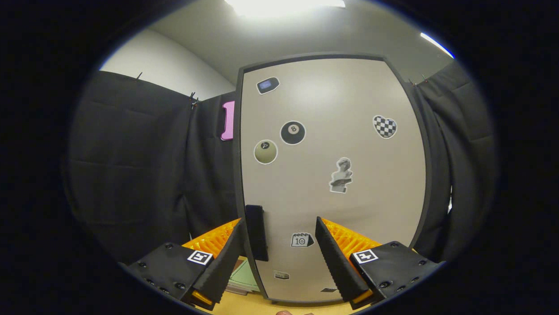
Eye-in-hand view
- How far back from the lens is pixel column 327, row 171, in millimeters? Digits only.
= 224
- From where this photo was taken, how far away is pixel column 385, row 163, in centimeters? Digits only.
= 19.3
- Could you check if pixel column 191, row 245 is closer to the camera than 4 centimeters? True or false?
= false
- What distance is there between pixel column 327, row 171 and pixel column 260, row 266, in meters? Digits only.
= 0.281
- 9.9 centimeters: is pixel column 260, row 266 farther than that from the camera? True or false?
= true
